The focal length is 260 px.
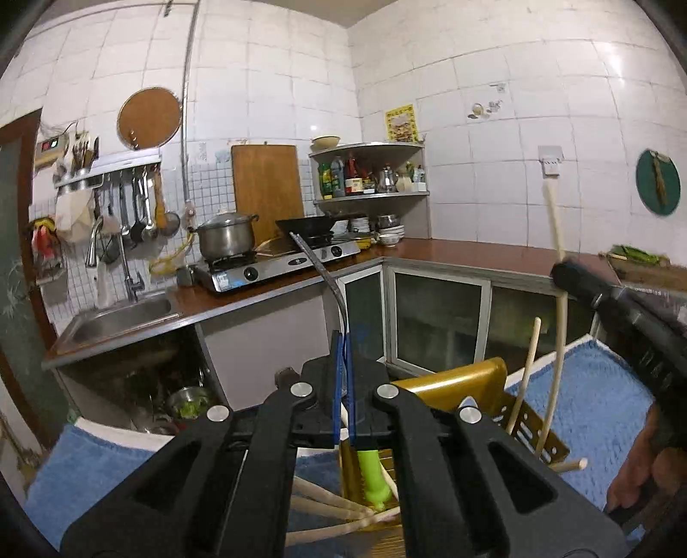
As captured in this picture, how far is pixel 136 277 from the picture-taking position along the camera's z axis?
93.0 cm

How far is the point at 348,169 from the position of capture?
5.116 feet

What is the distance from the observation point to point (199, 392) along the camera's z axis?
943mm

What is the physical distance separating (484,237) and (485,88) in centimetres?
93.1

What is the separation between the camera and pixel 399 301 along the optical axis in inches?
51.87

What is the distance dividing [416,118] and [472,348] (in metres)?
1.466

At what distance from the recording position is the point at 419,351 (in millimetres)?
1315

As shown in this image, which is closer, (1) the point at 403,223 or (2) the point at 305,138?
(2) the point at 305,138

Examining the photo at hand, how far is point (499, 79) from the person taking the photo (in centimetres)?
102.5

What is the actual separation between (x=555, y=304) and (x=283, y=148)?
5.293 ft

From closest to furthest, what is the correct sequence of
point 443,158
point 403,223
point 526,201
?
point 526,201 < point 443,158 < point 403,223

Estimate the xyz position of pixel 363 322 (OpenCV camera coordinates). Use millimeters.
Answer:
(97, 239, 1285)

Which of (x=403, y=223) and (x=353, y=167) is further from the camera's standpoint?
(x=403, y=223)

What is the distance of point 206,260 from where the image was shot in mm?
987

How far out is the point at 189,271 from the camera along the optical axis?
110.1cm

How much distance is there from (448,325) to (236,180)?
4.295 ft

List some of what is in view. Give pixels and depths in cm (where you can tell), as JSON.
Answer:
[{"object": "gas stove", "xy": [275, 266], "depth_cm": 99.7}, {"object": "sink", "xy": [125, 318], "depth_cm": 72.8}, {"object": "brown counter", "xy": [472, 249]}, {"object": "corner shelf", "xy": [369, 172], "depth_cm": 166.7}, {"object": "green handle", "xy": [372, 472]}, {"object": "golden utensil holder", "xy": [455, 382], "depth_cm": 15.9}]

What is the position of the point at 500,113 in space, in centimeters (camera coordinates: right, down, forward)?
(89.6, -91.6, 111.5)
